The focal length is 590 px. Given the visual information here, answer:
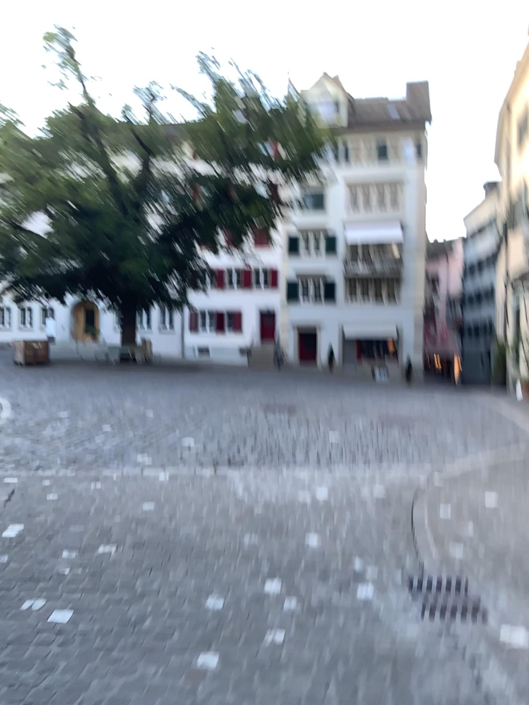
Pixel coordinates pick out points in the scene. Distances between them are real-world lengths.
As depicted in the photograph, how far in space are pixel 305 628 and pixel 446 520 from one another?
5.86 ft

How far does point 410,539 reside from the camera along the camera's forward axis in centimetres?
386

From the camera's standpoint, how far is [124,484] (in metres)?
4.98

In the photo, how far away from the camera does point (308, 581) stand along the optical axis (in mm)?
3248

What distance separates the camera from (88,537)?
12.5ft

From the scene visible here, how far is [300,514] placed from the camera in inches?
170

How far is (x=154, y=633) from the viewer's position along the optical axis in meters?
2.65

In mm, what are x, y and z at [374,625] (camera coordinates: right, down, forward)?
(527, 1327, 2783)

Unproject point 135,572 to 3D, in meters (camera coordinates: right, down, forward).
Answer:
(-0.72, 1.28, 3.29)

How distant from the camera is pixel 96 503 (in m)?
4.47

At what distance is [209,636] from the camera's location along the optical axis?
2.64 meters

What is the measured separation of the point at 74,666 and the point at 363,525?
2.26m

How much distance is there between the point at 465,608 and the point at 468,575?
0.40 meters

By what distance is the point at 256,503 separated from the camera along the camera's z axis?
4551 mm

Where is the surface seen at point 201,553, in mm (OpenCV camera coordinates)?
(-380, 1275, 3590)
